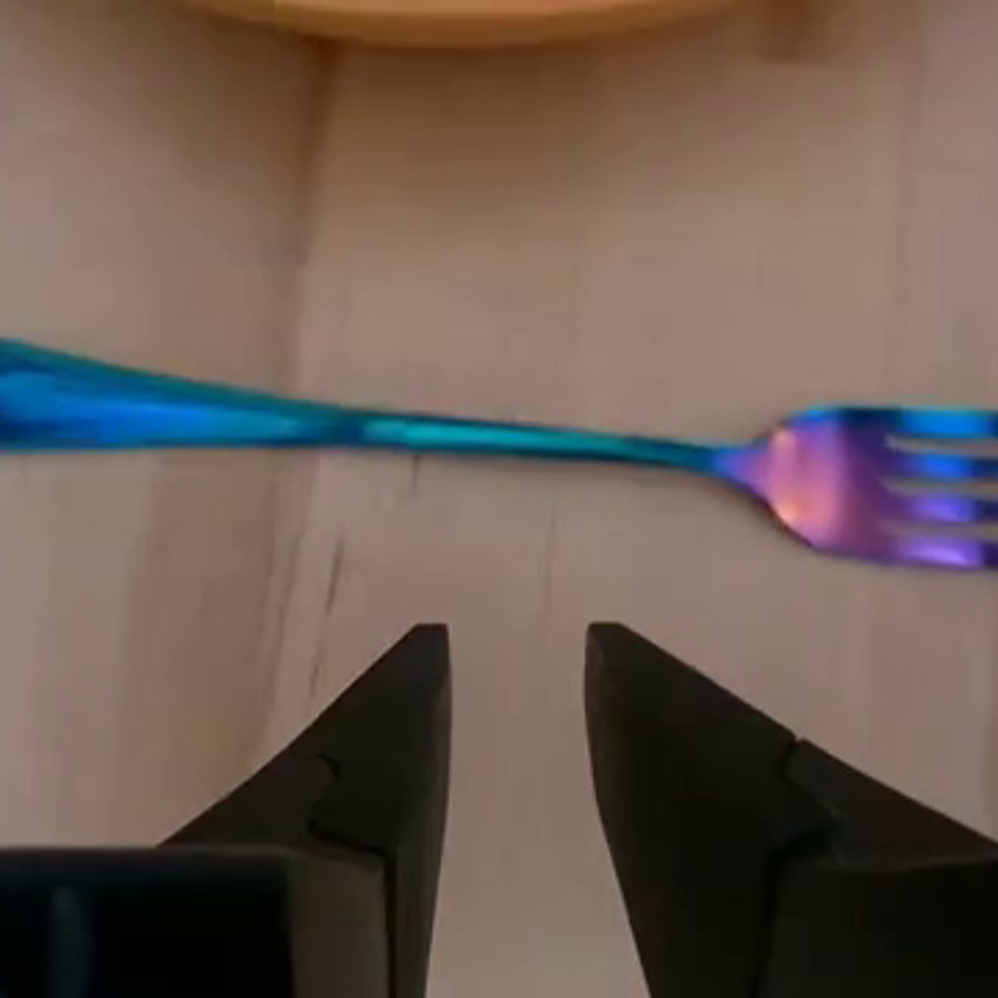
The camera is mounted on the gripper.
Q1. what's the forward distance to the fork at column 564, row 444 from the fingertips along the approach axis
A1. About 34 mm, forward only.

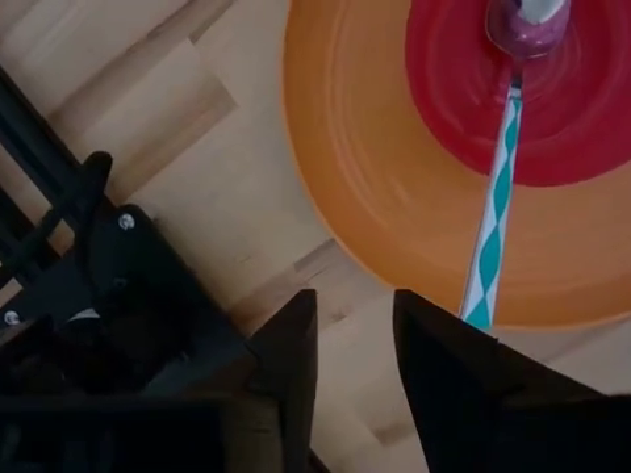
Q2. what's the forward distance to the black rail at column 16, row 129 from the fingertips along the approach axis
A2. About 157 mm, forward only.

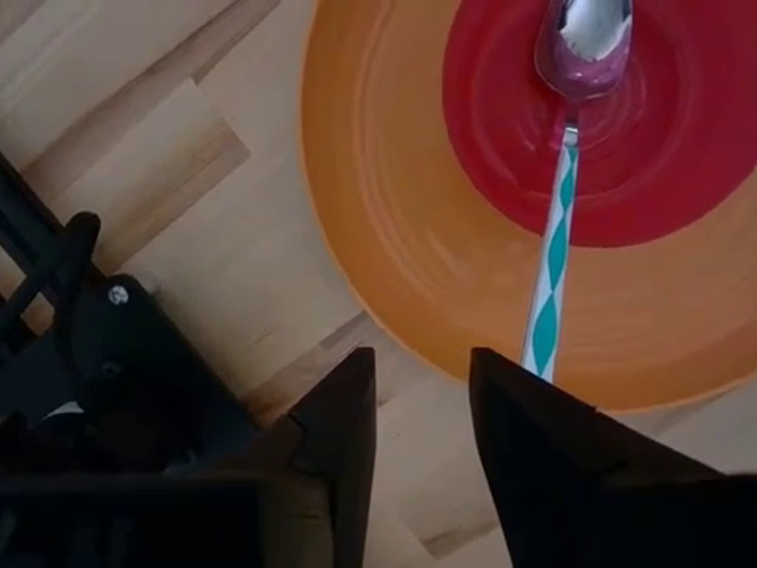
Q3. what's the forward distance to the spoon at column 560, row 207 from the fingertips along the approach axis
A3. About 92 mm, forward only.

